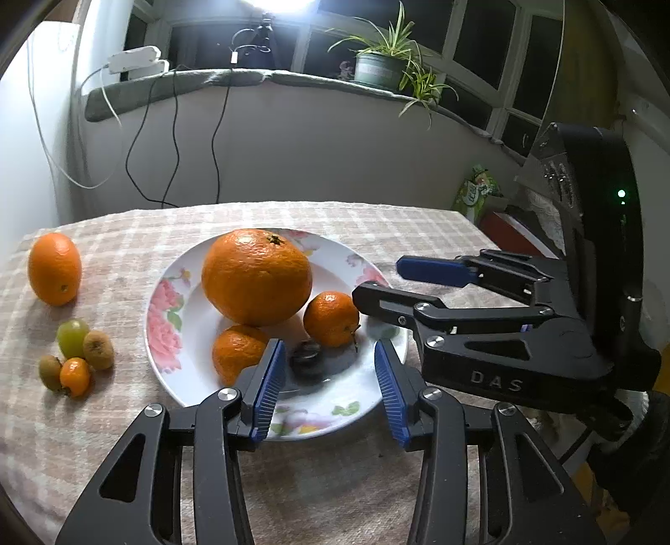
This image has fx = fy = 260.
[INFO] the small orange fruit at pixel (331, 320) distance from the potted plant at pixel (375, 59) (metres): 0.687
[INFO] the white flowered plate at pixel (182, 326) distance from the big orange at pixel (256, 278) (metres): 0.067
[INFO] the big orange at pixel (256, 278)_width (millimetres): 69
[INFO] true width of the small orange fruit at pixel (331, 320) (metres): 0.036
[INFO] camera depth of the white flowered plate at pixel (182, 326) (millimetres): 148
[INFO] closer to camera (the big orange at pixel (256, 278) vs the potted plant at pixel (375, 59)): big orange
